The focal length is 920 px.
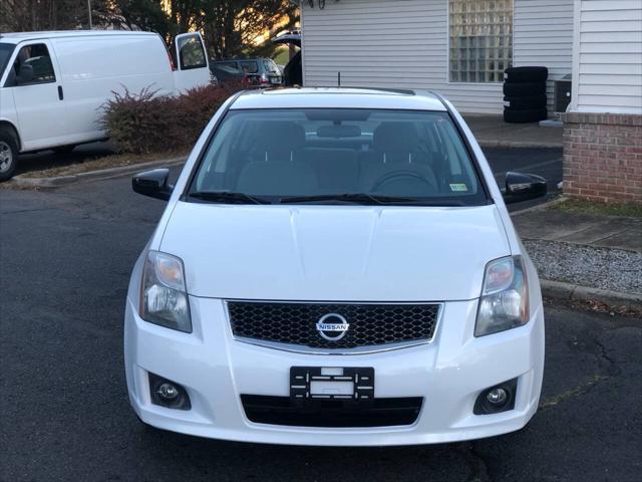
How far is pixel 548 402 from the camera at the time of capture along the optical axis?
5020 millimetres

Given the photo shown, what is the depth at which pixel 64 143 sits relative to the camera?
48.6ft

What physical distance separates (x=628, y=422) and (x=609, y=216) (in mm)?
5456

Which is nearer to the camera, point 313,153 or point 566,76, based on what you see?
point 313,153

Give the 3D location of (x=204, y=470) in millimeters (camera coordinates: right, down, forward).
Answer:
(-534, 1047, 4195)

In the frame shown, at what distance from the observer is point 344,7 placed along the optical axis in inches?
888

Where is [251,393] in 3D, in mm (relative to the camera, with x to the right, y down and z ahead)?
(-286, 624, 3770)

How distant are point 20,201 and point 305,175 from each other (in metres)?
7.84

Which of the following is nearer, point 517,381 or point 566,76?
point 517,381

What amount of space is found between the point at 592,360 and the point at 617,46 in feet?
18.3

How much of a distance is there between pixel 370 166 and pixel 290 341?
159cm

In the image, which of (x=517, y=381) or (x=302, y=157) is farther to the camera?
(x=302, y=157)

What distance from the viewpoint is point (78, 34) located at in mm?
14727

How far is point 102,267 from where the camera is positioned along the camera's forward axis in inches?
322

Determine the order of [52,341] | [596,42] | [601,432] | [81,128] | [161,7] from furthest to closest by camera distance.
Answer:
[161,7] → [81,128] → [596,42] → [52,341] → [601,432]

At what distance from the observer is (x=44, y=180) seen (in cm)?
1308

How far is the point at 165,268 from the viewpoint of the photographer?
4.14m

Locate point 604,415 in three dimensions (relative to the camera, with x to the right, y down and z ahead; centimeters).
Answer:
(149, 92, 484)

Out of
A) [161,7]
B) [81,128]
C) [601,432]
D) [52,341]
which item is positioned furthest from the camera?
[161,7]

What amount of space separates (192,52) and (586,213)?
1032cm

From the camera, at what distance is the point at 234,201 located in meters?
4.82

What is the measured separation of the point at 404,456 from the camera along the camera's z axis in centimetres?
434

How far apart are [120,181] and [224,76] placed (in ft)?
44.5
